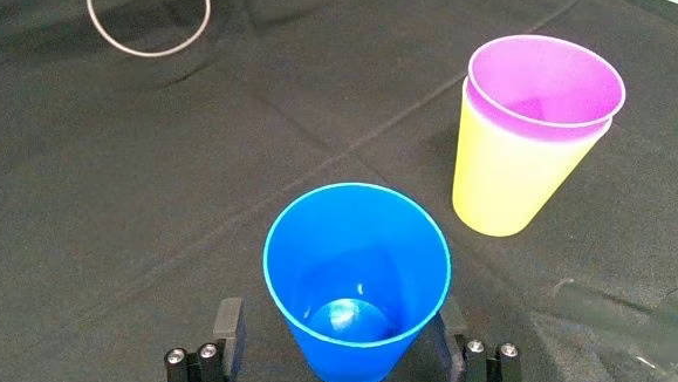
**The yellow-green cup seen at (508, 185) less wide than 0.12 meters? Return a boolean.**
true

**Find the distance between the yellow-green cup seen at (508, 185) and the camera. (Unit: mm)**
215 millimeters.

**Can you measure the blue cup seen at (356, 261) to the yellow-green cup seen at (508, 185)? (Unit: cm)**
Around 8.0 centimeters.

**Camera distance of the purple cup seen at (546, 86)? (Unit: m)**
It's about 0.228 meters away.

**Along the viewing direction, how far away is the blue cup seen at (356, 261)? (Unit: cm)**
Depth: 20.7 centimeters.

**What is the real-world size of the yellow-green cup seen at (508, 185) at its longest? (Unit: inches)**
My estimate is 3.8 inches.

